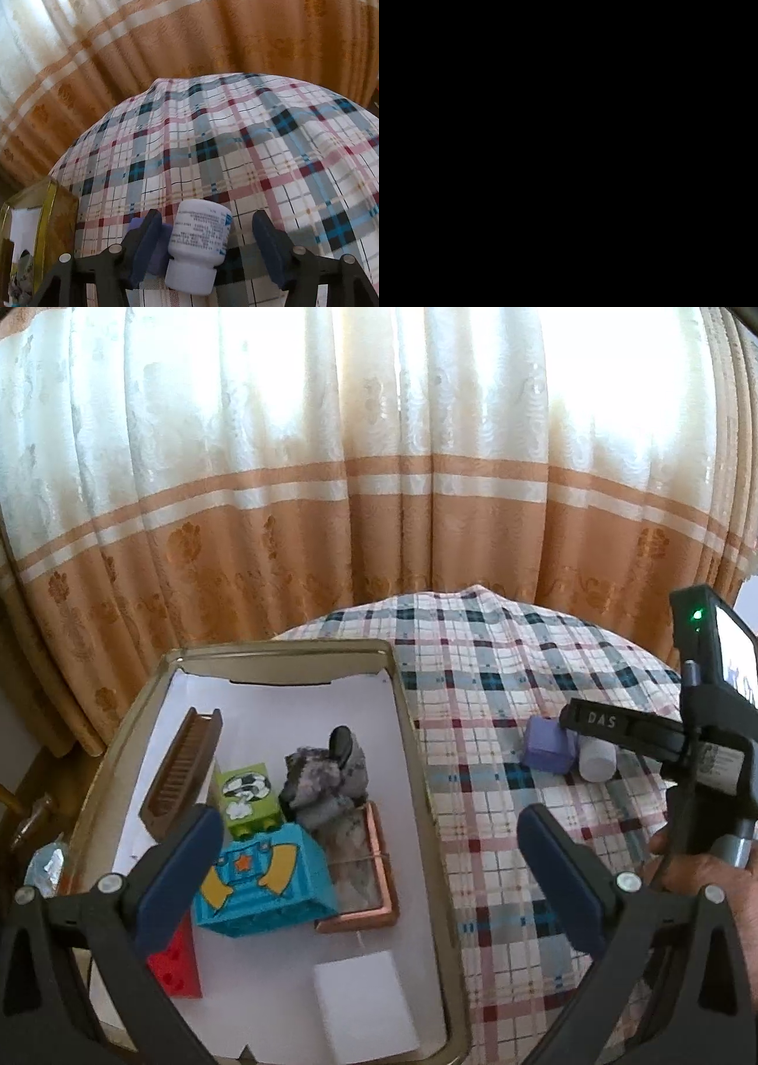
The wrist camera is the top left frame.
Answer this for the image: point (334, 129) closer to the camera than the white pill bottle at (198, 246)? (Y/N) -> N
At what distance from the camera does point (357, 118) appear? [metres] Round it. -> Estimated at 0.12 metres.
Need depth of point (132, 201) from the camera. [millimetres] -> Point (132, 201) sits about 168 millimetres away.
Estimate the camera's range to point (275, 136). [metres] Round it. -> The camera is 0.15 metres from point (275, 136).
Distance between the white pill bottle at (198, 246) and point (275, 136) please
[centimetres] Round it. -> Best guess: 12 centimetres.
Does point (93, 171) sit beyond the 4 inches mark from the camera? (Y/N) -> Y
